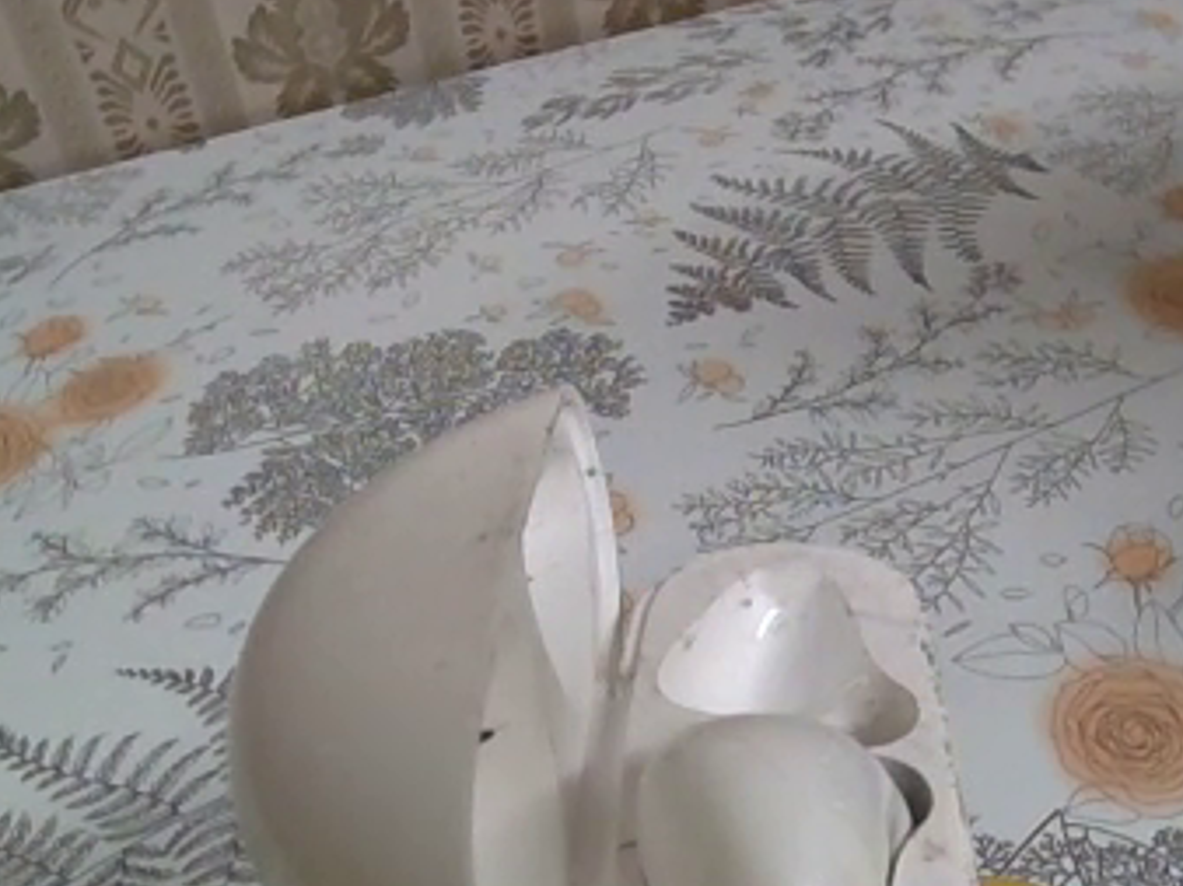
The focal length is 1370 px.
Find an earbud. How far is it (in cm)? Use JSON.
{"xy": [771, 821], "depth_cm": 6.4}
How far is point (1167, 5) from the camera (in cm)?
59.0
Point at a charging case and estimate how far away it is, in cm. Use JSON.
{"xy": [453, 698], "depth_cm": 6.2}
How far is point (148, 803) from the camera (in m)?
0.297
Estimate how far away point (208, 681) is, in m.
0.324
